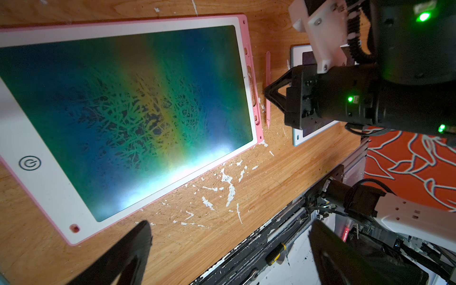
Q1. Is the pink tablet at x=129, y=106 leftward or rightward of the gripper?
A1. left

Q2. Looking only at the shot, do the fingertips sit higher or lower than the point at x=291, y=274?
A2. higher

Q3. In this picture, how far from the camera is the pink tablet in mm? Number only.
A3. 176

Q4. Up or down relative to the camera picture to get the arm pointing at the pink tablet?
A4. up

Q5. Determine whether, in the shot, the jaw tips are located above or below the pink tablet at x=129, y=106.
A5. below

